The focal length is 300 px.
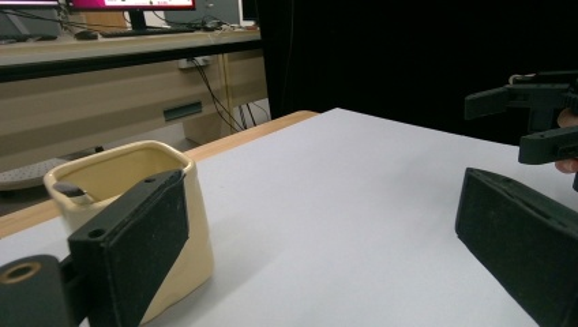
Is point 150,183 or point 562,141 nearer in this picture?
point 150,183

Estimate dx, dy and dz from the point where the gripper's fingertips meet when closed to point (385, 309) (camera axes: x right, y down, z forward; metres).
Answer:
(0.063, 0.104, 0.111)

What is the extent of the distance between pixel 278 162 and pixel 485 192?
37.7 cm

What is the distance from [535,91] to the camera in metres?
0.278

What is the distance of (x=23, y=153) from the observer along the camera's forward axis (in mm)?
1144

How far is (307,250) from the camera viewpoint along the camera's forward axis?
0.285m

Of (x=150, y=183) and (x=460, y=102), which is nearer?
(x=150, y=183)

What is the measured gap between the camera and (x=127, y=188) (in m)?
0.246

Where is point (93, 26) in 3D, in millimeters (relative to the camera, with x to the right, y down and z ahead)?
(-1041, -728, 1557)

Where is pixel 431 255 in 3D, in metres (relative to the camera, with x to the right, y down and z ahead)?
(0.131, 0.085, 0.273)

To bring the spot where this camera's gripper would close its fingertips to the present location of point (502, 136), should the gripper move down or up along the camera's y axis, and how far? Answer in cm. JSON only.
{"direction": "up", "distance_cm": 10.0}

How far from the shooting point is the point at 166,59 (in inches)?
43.06

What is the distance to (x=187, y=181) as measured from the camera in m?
0.203

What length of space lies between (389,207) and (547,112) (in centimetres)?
17.5

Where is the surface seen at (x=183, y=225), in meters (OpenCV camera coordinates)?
(-0.033, 0.019, 0.092)

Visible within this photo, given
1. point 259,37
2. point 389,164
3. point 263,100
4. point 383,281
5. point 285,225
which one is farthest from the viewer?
point 263,100

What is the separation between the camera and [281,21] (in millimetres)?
1424

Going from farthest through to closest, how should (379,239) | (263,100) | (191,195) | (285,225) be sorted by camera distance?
(263,100) → (285,225) → (379,239) → (191,195)

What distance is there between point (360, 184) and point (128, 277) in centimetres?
34.9

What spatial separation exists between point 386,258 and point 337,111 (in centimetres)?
45.2

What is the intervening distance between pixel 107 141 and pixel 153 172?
51.32 inches

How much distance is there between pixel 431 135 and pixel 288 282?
0.408 metres

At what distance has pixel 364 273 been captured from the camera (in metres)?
0.257

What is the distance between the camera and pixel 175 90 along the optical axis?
4.904 ft

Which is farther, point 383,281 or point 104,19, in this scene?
point 104,19

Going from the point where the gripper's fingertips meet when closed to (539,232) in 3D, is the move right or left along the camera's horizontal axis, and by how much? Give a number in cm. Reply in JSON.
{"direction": "right", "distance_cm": 4.6}

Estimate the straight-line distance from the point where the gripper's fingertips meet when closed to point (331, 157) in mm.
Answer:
353
